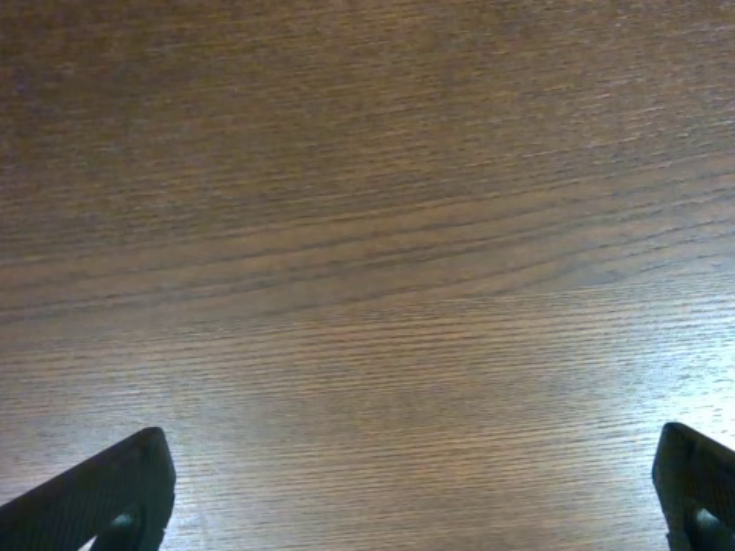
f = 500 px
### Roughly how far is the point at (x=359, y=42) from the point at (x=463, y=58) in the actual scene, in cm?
Roughly 3.3 centimetres.

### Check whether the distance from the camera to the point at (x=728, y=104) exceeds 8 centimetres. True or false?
True

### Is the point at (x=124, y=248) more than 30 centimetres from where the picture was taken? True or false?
False

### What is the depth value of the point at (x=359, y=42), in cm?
Roughly 15.7 centimetres.

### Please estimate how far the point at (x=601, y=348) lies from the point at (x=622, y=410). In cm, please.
approx 2.8 centimetres

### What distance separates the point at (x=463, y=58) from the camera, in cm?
It's 15.6 centimetres away.

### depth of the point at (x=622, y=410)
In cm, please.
Roughly 18.0 centimetres from the viewpoint.

